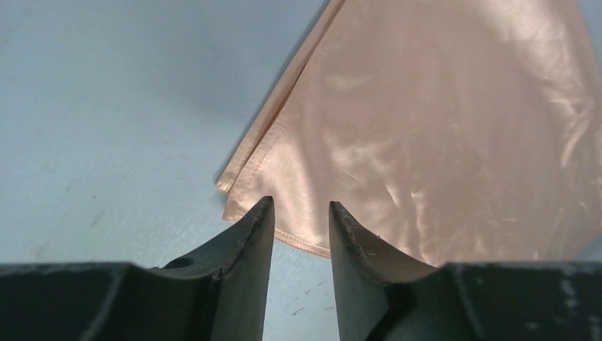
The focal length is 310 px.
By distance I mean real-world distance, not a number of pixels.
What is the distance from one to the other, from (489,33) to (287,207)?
18.1cm

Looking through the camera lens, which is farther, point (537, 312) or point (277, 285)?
point (277, 285)

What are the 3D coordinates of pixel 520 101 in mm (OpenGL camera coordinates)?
(180, 58, -249)

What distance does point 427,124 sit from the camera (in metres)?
0.218

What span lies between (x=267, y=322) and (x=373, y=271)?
204mm

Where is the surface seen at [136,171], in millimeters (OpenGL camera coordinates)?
(-84, 0, -154)

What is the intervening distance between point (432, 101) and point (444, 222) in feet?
0.398

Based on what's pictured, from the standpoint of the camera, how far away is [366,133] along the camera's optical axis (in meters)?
0.200

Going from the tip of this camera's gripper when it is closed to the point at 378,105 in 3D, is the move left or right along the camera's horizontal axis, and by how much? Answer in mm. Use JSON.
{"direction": "right", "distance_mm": 50}

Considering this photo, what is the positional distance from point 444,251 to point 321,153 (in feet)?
0.608

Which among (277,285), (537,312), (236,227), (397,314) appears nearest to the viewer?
(537,312)

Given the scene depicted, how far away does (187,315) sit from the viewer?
0.162 ft

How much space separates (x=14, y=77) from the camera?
0.121 metres

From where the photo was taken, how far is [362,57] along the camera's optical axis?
17.6 cm

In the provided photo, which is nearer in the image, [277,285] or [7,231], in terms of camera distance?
[7,231]

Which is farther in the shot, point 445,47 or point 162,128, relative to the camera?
point 445,47

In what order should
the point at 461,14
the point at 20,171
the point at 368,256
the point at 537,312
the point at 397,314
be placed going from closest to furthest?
the point at 537,312, the point at 397,314, the point at 368,256, the point at 20,171, the point at 461,14

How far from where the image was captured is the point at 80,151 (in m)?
0.140

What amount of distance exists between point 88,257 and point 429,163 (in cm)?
23.2

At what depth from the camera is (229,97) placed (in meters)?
0.157

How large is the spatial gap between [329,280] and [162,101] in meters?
0.183

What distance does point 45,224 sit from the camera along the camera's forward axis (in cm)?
14.7

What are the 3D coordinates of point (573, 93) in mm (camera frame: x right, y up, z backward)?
(243, 70, -271)

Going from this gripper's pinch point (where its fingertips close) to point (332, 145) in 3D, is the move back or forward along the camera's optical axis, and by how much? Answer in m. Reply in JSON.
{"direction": "forward", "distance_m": 0.043}

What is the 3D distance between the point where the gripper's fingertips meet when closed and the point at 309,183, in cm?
5.0

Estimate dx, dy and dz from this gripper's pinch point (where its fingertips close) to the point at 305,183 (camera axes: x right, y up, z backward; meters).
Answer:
(0.004, 0.010, -0.047)

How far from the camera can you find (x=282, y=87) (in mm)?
165
